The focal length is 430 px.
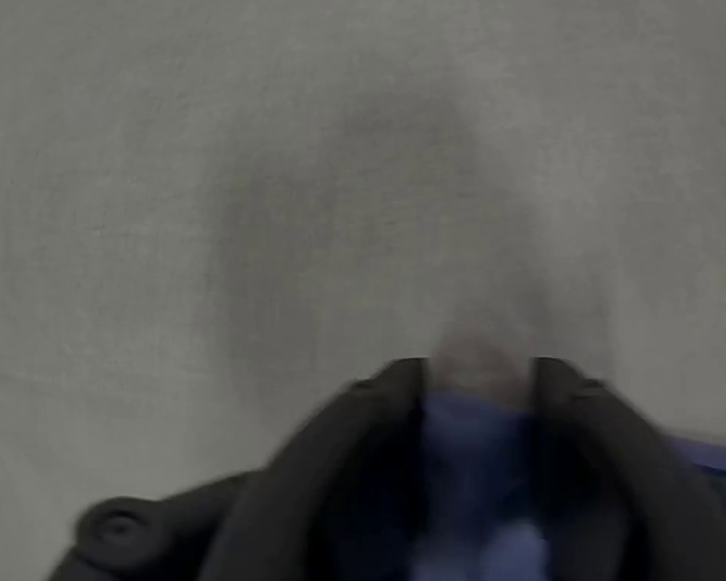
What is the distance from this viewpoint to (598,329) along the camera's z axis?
0.404ft

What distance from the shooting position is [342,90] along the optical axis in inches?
6.39

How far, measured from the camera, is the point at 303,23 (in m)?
0.177

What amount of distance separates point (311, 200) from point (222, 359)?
64mm

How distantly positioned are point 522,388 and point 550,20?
154 millimetres

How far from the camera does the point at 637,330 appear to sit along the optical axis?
119 millimetres

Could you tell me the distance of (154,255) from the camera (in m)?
0.164

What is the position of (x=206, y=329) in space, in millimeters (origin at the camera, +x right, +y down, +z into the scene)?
(-56, 16, 152)

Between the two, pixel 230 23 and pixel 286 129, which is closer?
pixel 286 129

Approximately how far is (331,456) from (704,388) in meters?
0.117

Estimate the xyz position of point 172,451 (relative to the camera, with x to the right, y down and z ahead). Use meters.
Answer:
(-0.070, 0.060, 0.146)

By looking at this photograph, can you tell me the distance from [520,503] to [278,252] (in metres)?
0.111

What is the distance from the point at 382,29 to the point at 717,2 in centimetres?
17.9

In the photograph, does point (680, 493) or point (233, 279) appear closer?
point (680, 493)

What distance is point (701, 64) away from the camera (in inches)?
5.06

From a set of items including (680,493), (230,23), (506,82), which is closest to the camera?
(680,493)

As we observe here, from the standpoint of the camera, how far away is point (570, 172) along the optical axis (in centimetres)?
13.4

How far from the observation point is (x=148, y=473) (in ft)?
0.482

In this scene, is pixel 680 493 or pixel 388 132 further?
pixel 388 132

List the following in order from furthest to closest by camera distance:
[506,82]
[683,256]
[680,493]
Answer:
[506,82] → [683,256] → [680,493]

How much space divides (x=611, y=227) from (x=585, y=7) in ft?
0.367

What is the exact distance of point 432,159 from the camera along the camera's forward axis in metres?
0.147

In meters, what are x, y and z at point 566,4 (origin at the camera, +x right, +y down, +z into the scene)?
(0.088, -0.129, 0.150)
